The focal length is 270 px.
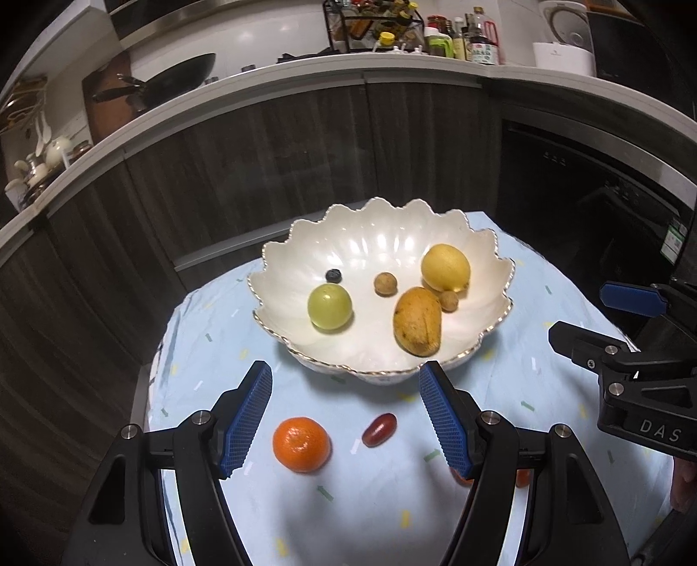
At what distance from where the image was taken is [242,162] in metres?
0.518

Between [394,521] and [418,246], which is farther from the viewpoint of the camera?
[418,246]

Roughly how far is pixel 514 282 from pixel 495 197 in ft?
1.905

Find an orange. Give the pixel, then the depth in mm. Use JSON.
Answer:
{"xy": [300, 443], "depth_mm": 174}

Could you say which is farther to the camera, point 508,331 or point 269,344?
point 269,344

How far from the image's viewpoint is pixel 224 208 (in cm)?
57.3

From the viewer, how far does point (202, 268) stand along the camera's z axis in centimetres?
64.7

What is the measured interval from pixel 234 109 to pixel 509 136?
0.709 m

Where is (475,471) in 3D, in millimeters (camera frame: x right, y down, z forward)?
(38, 51, 59)

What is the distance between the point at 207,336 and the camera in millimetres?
309

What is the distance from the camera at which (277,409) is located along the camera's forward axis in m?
0.229

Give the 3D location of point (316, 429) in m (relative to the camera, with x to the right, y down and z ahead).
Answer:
(-0.022, 0.102, 0.187)

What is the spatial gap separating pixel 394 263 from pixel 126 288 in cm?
74.8

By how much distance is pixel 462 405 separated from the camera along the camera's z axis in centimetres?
8.0

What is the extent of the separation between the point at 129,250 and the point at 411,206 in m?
0.695

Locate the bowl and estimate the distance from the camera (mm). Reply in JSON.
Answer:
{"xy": [278, 261], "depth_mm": 323}

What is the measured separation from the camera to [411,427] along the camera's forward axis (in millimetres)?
202

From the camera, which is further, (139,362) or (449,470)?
(139,362)

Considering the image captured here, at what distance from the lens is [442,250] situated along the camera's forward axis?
0.283 meters
